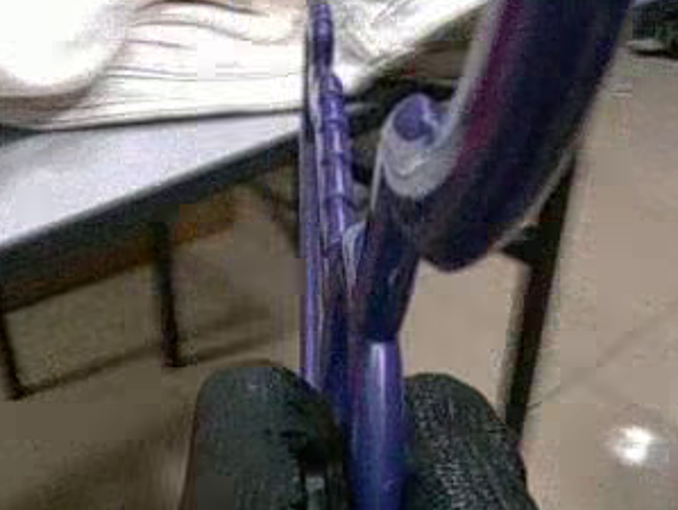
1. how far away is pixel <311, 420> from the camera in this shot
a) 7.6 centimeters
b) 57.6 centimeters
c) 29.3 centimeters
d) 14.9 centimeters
a)
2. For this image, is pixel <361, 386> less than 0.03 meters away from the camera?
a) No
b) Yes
a)
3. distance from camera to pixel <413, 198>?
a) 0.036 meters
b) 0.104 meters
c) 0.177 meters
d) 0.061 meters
d)
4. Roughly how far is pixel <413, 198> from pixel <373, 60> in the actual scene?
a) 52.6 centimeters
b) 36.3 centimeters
b)
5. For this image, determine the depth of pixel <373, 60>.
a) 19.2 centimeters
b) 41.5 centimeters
b)
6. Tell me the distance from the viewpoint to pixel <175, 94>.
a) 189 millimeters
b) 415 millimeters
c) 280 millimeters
b)
